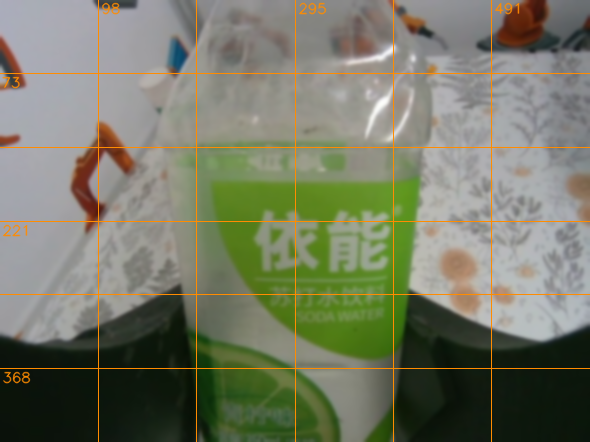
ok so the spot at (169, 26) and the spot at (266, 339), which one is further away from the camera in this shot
spot at (169, 26)
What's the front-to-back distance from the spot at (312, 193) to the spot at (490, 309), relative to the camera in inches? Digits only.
12.4
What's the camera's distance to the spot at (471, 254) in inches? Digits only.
16.4
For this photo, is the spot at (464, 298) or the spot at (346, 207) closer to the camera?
spot at (346, 207)
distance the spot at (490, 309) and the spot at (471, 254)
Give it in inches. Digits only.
2.6
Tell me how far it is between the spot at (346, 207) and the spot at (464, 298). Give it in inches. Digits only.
15.1
